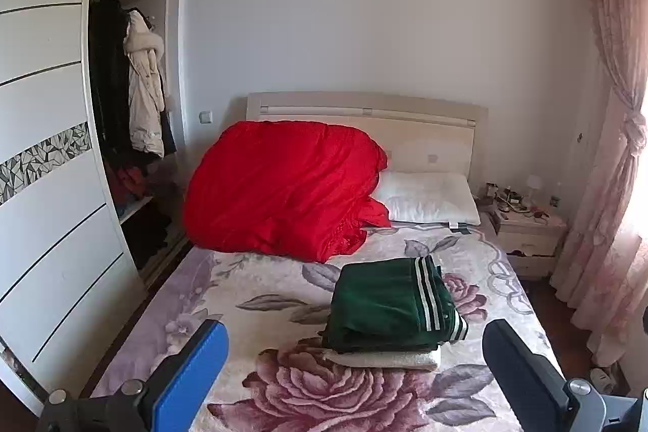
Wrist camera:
The green garment at (x=386, y=305) has a width of 29.7 centimetres.
Out of the bright red garment at (x=279, y=189) and the green garment at (x=386, y=305), the one further from the camera is the bright red garment.
